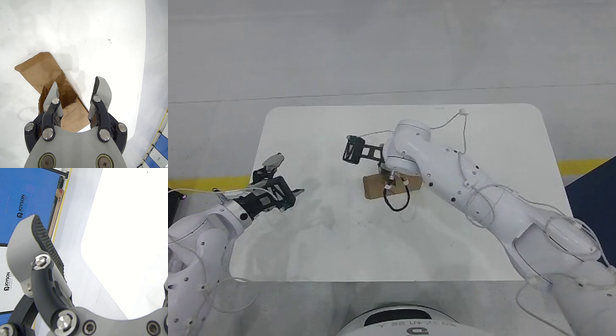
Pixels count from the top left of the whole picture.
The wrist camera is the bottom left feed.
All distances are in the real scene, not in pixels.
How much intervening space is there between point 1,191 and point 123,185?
2.62 m

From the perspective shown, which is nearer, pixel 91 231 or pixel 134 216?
pixel 134 216

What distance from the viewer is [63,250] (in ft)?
8.29

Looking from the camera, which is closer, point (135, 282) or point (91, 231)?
point (135, 282)

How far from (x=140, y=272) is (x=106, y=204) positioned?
0.20 m

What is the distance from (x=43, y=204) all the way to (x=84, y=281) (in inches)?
64.06

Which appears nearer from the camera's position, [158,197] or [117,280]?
[158,197]

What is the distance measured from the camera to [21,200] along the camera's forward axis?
2598mm

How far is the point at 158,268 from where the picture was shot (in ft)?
0.82

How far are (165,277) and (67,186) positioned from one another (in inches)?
104.91

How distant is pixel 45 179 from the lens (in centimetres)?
258.6

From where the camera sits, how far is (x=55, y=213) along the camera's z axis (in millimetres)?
2905

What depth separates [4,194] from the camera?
2477 mm

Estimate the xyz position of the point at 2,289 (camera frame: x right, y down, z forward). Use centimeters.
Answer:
(-136.1, 61.4, 305.8)

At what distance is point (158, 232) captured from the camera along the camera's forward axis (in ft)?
0.82

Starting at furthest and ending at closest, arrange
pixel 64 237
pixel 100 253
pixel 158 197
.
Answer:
1. pixel 64 237
2. pixel 100 253
3. pixel 158 197

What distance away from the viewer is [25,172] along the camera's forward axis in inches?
96.21

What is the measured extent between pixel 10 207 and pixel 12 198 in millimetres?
158

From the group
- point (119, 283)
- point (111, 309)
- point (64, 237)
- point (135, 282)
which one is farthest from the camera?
point (64, 237)

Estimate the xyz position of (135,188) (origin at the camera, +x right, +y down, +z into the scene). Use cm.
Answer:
(11.0, -13.5, 29.8)

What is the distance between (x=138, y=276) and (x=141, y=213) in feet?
0.41

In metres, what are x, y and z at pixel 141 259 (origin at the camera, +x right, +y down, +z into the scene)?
(0.110, 0.016, 0.285)

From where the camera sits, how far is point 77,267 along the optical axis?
6.840 ft
